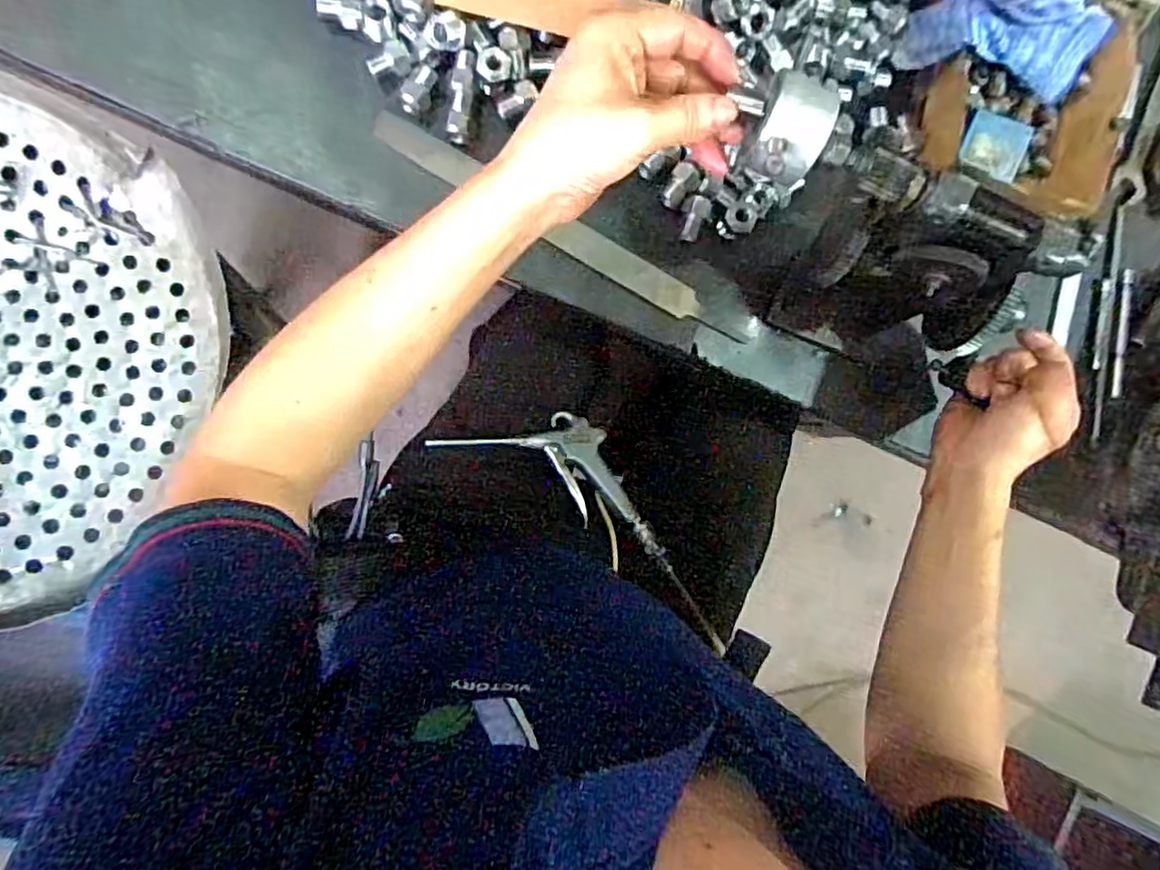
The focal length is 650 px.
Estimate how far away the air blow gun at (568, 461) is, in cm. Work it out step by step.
Opposite edges: (427, 439), (667, 559)
True size ~ 25.5 cm
Size in the image = sqrt((667 - 427)**2 + (559 - 439)**2) = 268 px
Depth = focal length * true size / size in the image = 650 * 25.5 / 268 = 61.8 cm
